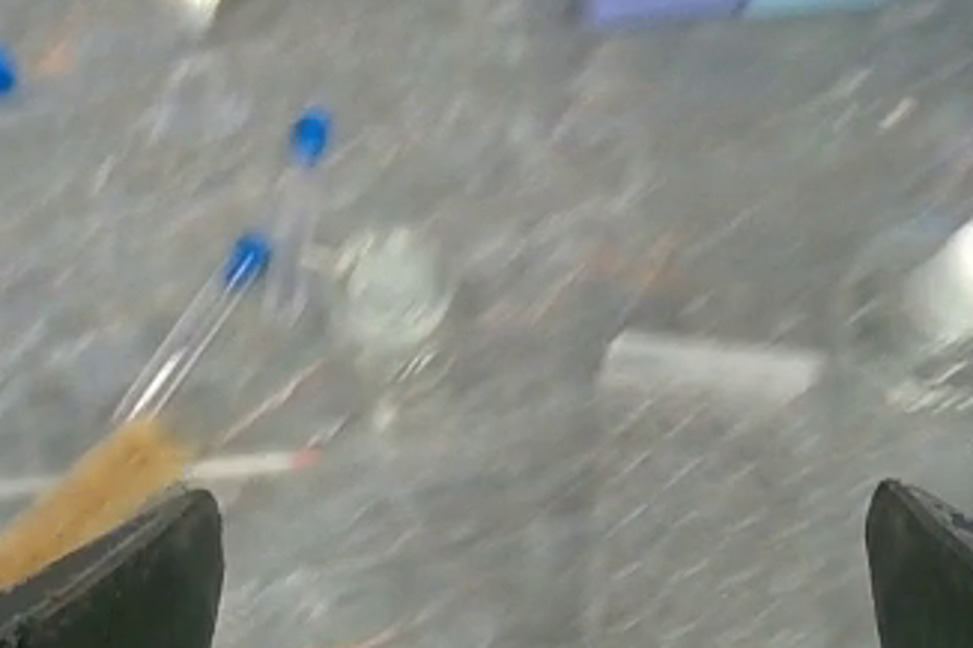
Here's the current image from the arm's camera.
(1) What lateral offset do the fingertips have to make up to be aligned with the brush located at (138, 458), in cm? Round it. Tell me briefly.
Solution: Close to 14cm to the left.
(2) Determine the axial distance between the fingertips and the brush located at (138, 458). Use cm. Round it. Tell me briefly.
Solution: About 15cm, forward only.
